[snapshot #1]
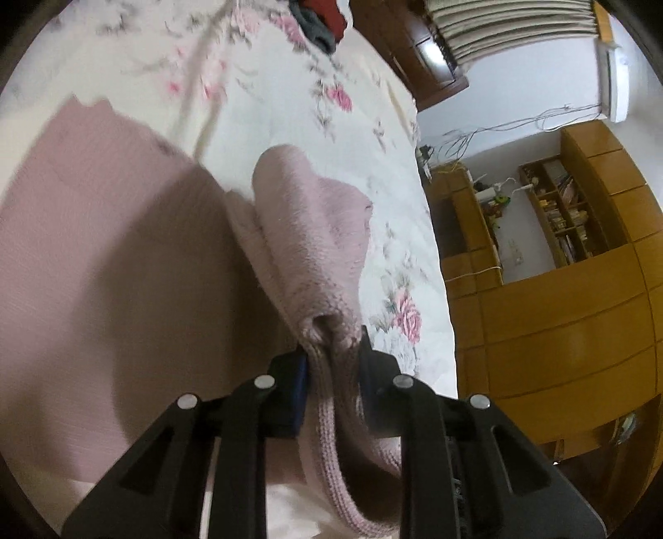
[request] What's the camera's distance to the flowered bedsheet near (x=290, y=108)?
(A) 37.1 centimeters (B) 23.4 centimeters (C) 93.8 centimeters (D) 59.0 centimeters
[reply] (A) 37.1 centimeters
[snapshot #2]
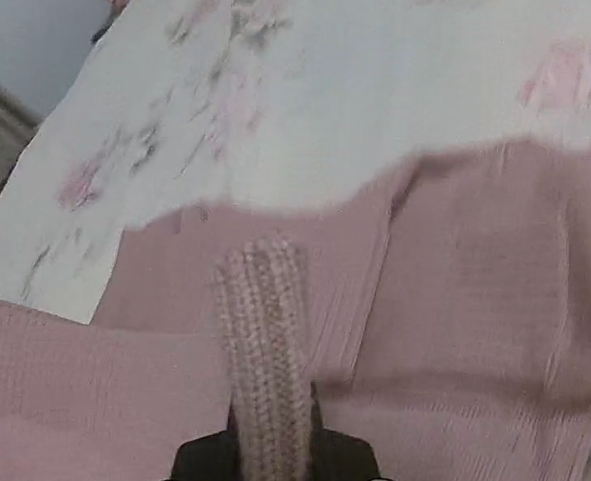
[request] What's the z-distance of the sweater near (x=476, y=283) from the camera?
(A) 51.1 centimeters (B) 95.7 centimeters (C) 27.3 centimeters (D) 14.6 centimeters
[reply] (C) 27.3 centimeters
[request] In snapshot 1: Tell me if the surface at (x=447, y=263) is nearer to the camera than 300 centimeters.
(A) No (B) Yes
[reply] (B) Yes
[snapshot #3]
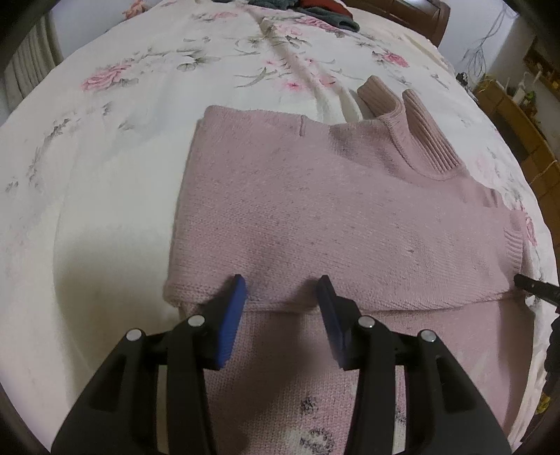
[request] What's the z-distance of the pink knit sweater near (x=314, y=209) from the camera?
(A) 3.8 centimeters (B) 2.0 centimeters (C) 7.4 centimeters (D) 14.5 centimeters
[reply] (D) 14.5 centimeters
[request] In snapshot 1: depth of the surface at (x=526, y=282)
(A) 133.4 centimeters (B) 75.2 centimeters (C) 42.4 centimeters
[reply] (A) 133.4 centimeters
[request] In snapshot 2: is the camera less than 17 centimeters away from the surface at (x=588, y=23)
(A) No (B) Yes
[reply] (A) No
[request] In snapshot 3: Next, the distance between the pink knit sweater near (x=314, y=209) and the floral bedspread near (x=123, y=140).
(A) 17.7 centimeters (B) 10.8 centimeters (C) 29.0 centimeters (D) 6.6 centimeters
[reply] (A) 17.7 centimeters
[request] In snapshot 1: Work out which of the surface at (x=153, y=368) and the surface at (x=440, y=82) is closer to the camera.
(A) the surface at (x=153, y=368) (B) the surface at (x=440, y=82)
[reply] (A) the surface at (x=153, y=368)
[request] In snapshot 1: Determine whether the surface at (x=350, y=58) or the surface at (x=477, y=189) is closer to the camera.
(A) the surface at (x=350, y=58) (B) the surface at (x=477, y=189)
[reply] (A) the surface at (x=350, y=58)
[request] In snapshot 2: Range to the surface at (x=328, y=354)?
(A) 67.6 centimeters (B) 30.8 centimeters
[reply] (B) 30.8 centimeters
